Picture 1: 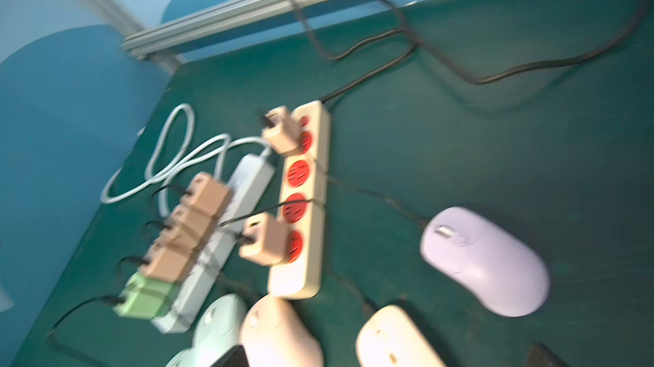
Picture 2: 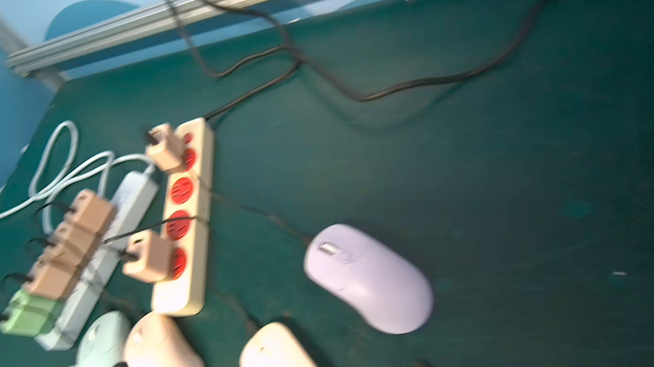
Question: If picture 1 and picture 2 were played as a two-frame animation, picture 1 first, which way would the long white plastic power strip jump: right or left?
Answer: Left

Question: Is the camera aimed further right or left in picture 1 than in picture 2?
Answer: Left

